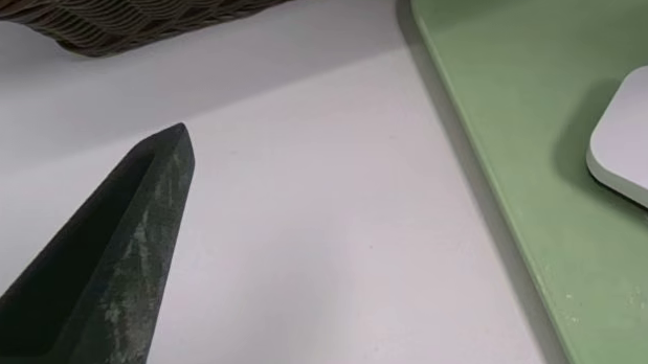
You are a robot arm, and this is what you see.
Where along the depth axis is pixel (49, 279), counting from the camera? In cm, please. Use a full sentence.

The camera is separated from pixel (49, 279) by 8.7 cm.

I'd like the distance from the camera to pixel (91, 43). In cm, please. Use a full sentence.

In camera coordinates, pixel (91, 43) has a depth of 33.7 cm.

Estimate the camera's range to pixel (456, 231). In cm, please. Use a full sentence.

The distance from the camera to pixel (456, 231) comes out to 30.0 cm.

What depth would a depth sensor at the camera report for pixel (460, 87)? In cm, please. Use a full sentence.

In this image, the depth of pixel (460, 87) is roughly 32.4 cm.

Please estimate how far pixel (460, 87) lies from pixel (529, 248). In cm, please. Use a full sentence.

The distance from pixel (460, 87) to pixel (529, 248) is 8.6 cm.

